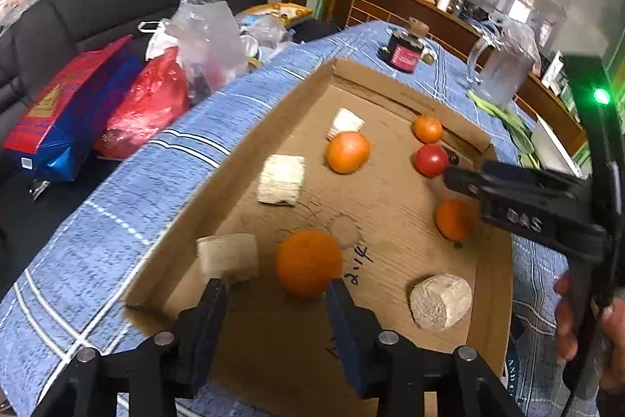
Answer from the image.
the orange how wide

~3.5 cm

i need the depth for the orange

~13.2 cm

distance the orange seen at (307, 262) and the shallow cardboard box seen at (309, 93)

~17.1 cm

